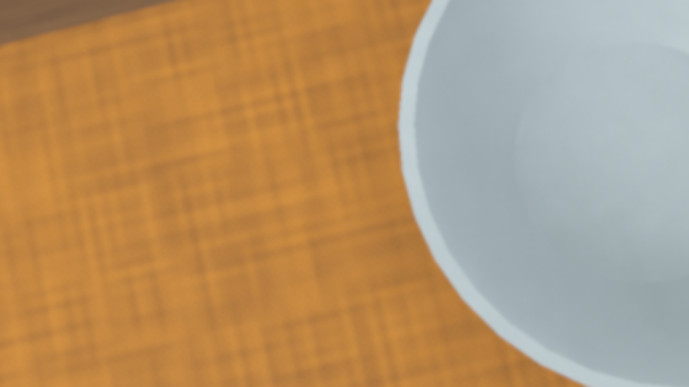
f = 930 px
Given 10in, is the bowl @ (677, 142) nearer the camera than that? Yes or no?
Yes

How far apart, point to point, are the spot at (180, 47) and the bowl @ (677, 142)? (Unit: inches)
Straight line: 4.7in.

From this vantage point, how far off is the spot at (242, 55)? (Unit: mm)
Maybe 227mm.

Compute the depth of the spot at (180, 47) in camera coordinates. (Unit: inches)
9.0in from the camera.

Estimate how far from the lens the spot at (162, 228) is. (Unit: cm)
It's about 22.1cm away.

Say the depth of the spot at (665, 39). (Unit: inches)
The camera is 8.4in from the spot at (665, 39).

